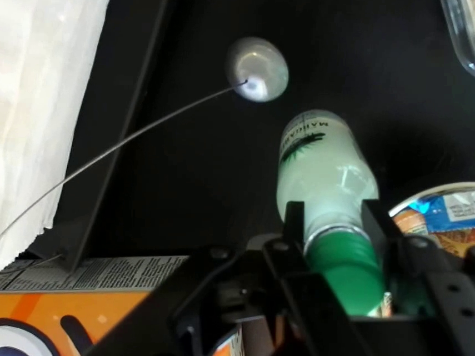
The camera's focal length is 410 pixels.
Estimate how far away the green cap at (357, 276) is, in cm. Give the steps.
Actual size ~ 2.9 cm
Opposite edges: (323, 234), (380, 304)
Size in the image = sqrt((380 - 323)**2 + (304 - 234)**2) = 90 px
Depth = focal length * actual size / size in the image = 410 * 2.9 / 90 = 13.2 cm
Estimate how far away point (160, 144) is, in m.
0.287
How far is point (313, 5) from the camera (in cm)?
24.3
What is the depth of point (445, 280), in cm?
10.1
